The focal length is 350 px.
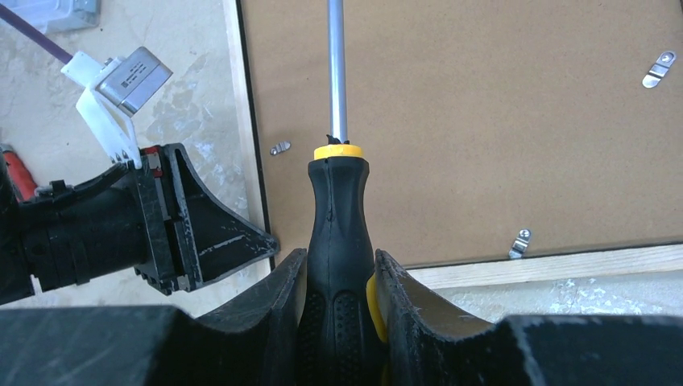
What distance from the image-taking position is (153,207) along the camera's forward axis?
0.22 metres

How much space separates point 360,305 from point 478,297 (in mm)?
181

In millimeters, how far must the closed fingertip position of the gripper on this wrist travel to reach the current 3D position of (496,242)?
139

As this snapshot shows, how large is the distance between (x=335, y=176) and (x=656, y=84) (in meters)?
0.22

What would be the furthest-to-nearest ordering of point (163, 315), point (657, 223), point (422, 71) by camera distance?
point (422, 71)
point (657, 223)
point (163, 315)

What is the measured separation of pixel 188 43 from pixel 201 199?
0.698ft

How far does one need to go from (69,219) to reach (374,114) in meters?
0.21

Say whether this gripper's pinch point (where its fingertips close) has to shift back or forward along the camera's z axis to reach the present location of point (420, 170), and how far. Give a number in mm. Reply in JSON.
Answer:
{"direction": "forward", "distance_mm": 113}

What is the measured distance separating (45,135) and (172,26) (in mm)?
255

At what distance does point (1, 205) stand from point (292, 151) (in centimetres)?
18.7

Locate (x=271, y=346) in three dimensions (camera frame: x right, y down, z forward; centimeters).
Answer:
(-1.4, 2.8, 6.5)

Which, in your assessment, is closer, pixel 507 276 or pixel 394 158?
pixel 507 276

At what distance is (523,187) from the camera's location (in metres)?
0.23

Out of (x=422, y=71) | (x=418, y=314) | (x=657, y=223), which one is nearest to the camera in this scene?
(x=418, y=314)

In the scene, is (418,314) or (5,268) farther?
(5,268)

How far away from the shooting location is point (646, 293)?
0.707 ft

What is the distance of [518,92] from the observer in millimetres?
236

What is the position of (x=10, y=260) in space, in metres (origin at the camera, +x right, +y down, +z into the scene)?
(-0.175, 0.032, 0.179)

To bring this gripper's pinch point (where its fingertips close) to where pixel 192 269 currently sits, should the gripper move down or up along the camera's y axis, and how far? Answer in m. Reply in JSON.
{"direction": "down", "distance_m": 0.022}

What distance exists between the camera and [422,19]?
262 millimetres

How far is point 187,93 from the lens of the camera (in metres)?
0.36

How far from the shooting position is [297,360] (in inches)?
3.85

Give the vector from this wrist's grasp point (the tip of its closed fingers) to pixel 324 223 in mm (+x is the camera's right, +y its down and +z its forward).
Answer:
(-6, -18, -34)

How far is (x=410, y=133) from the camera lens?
0.26 meters

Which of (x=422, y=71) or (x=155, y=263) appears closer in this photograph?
(x=155, y=263)

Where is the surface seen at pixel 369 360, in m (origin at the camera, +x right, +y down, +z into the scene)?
(0.006, 0.045, 0.096)

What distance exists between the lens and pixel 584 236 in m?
0.22
